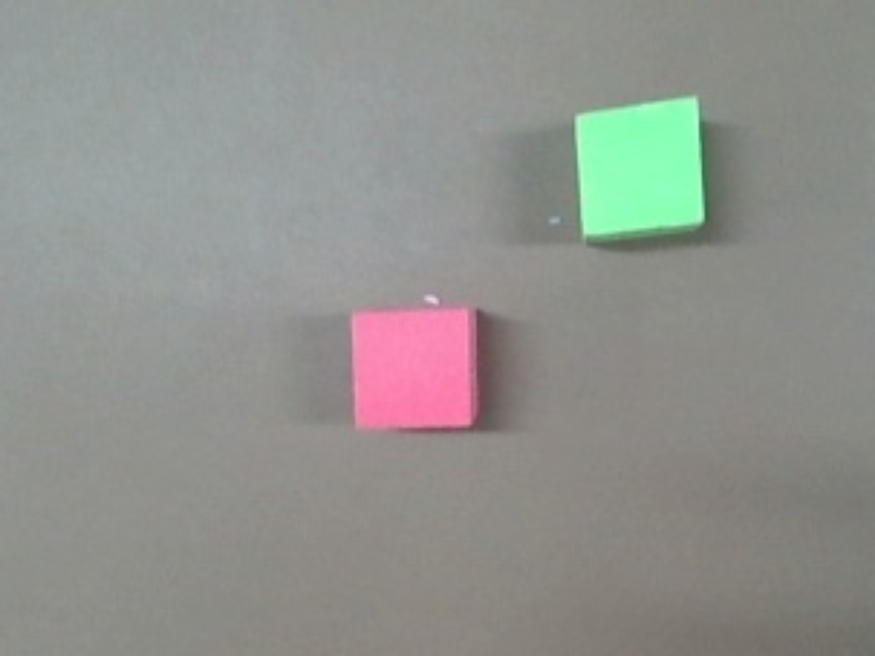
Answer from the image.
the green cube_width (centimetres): 5.9
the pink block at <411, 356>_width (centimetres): 6.2
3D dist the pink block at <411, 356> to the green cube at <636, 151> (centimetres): 15.0
